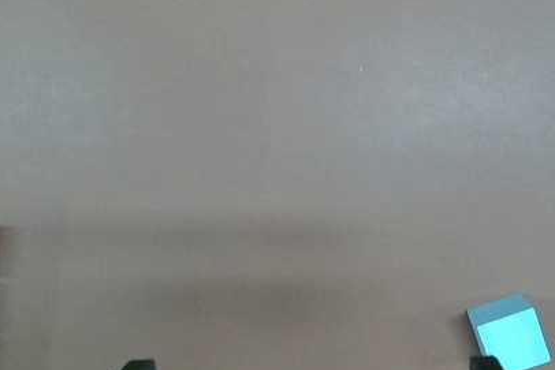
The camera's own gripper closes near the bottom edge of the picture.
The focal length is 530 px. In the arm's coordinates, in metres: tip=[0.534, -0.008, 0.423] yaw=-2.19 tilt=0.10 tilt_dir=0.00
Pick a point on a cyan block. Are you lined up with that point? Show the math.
Cyan block: at (506, 326)
Going straight down, the gripper lands at: (360, 211)
Offset right in the picture ≈ 0.150 m
Offset up in the picture ≈ -0.112 m
Picture right, in the arm's axes = (cos(yaw), sin(yaw)) = (cos(-2.19), sin(-2.19)) = (-0.580, -0.814)
Picture up, in the arm's axes = (-sin(yaw), cos(yaw)) = (0.814, -0.580)
Move = offset right × picture right + offset up × picture up = 0.150 × (-0.580, -0.814) + (-0.112) × (0.814, -0.580) = (-0.178, -0.057) m
Target = tip + move = (0.534, -0.008) + (-0.178, -0.057) = (0.356, -0.065) m
Distance to move = √((-0.178)² + (-0.057)²) = 0.187 m
Lined up (within 0.02 m)? 0.187 ≥ 0.02, so no
